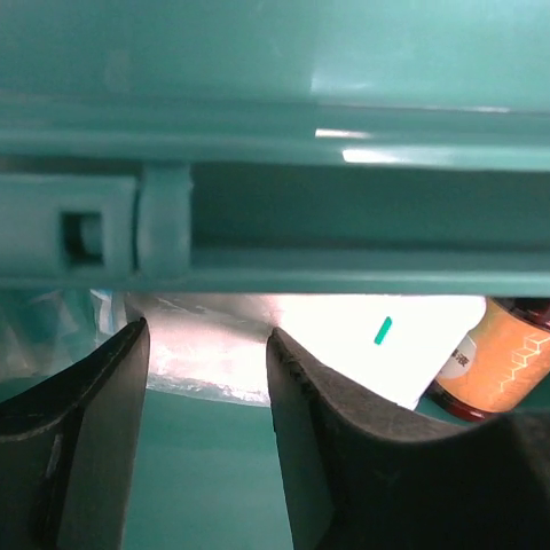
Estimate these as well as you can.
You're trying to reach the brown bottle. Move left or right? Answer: right
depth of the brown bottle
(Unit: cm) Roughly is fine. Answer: approximately 17 cm
